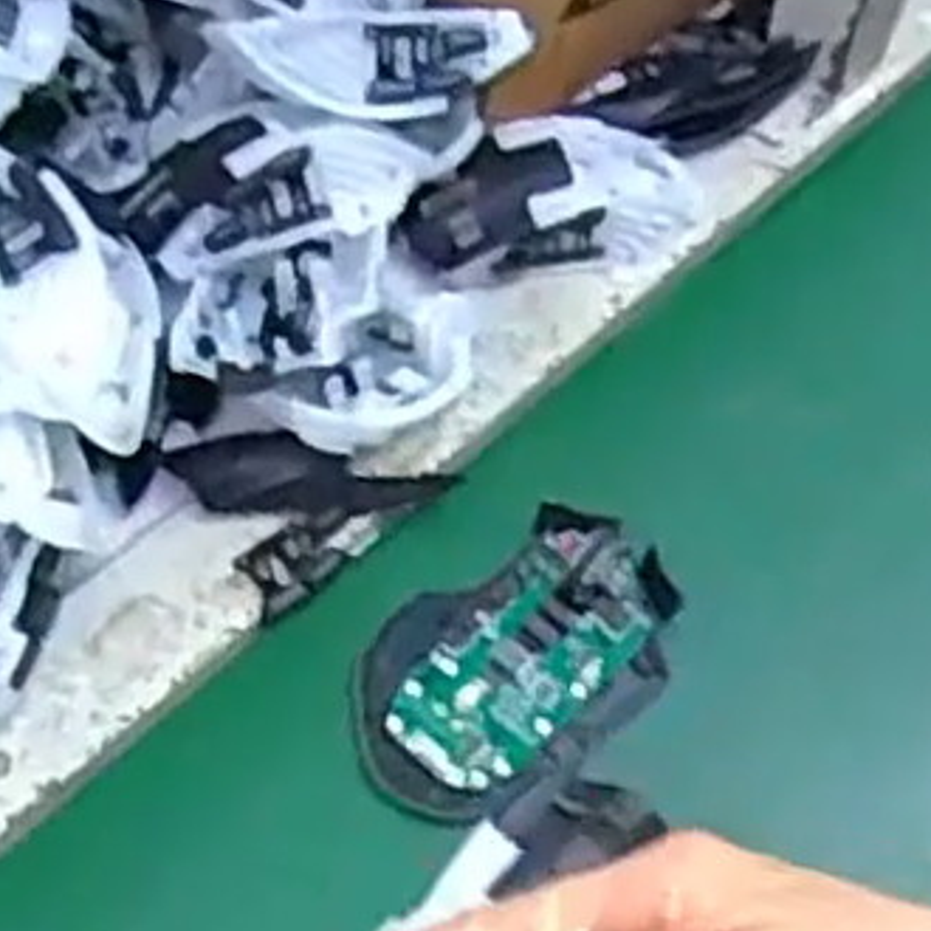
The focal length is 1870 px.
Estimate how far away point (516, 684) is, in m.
0.58
